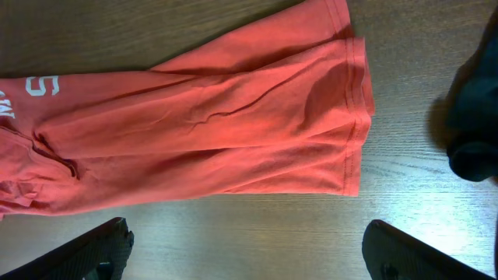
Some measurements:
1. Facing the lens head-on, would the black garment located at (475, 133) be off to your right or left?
left
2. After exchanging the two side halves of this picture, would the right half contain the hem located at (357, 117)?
no
